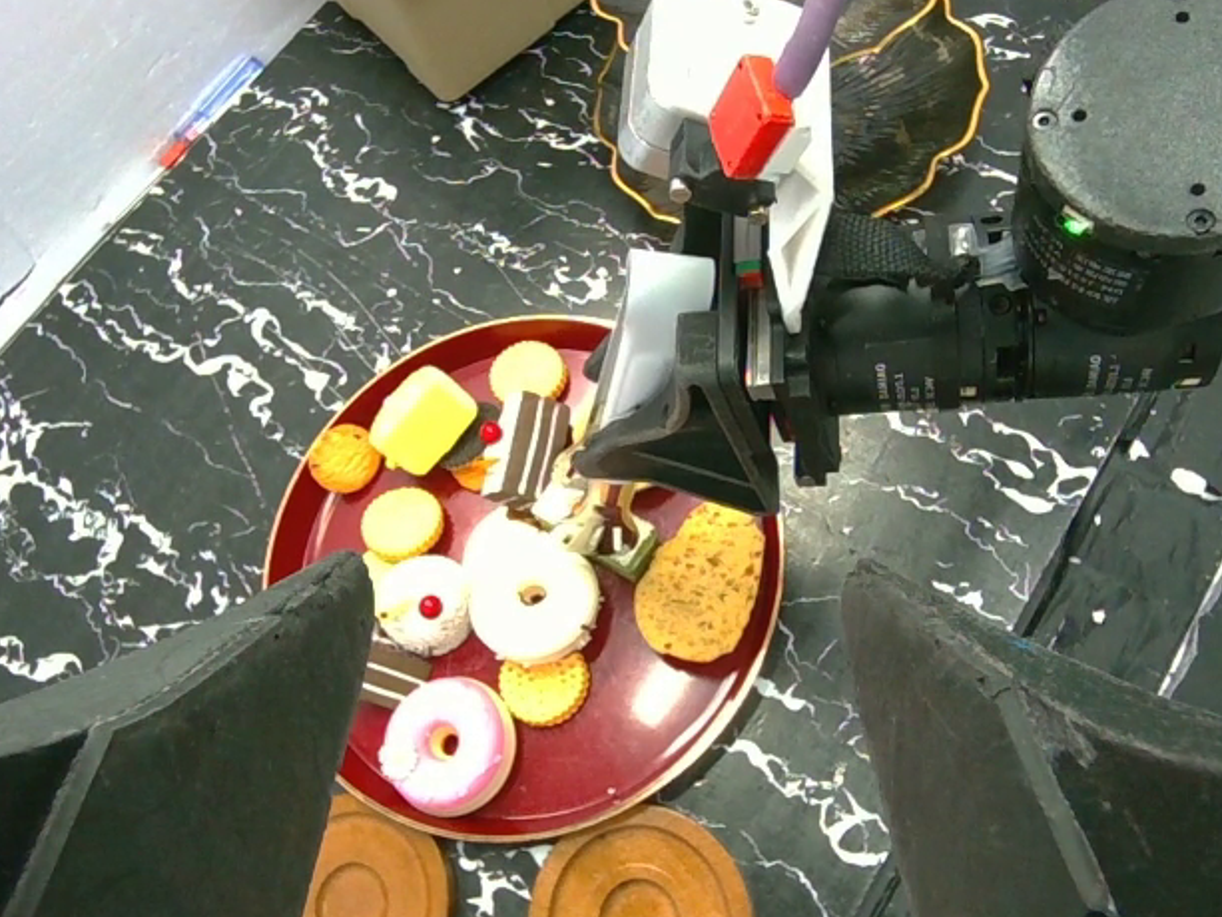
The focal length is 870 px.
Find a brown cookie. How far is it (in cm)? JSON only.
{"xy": [698, 583], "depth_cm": 45.3}
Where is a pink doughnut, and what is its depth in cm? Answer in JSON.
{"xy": [445, 740], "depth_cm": 46.1}
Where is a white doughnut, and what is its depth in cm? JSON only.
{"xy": [529, 595], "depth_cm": 46.8}
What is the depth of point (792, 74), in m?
0.182
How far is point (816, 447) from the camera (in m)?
0.272
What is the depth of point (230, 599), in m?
0.533
